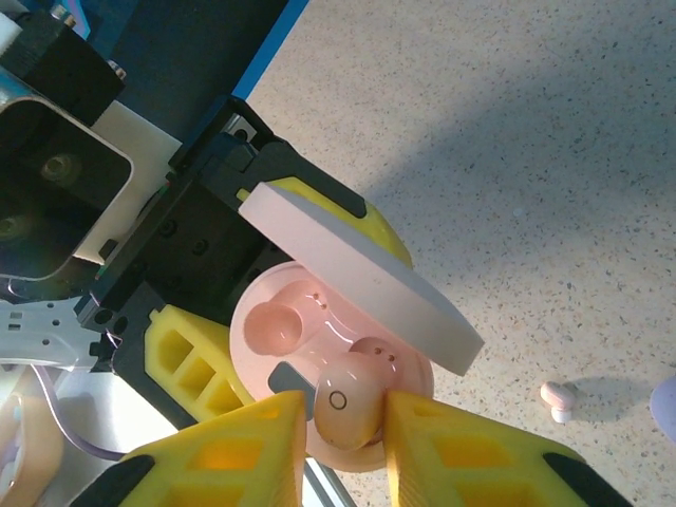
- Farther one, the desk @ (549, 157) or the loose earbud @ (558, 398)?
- The desk.
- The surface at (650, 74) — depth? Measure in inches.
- 12.2 inches.
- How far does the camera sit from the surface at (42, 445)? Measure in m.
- 0.656 metres.
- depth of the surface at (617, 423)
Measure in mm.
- 267 millimetres.
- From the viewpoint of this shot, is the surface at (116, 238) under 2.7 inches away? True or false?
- False.
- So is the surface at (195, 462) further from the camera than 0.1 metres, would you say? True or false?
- False.
